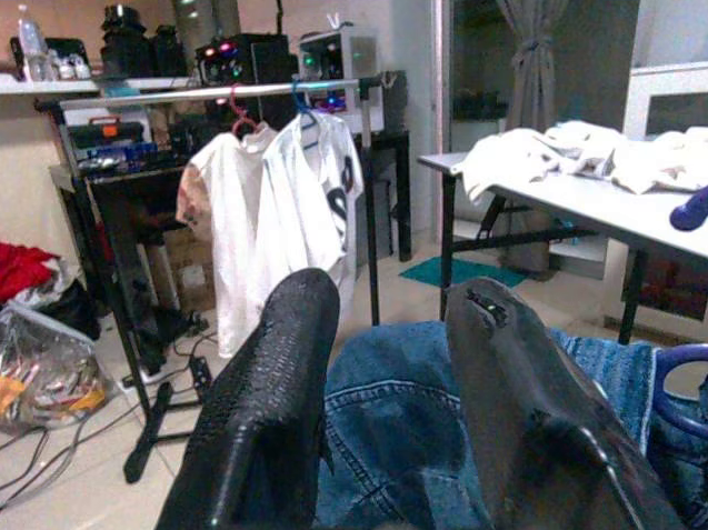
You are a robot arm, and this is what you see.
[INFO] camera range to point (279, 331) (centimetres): 7.1
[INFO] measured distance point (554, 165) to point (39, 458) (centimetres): 149.7
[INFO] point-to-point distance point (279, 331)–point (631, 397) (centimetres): 15.4
